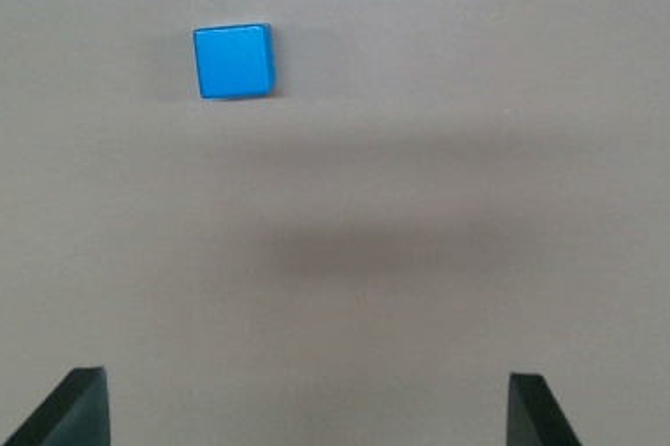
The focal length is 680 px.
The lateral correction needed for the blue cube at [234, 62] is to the left.
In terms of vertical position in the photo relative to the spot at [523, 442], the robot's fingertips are further up.
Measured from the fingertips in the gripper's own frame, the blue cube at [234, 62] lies 3.0 inches to the left, 3.0 inches up and 13.2 inches forward.
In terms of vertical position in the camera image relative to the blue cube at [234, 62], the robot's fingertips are further down.
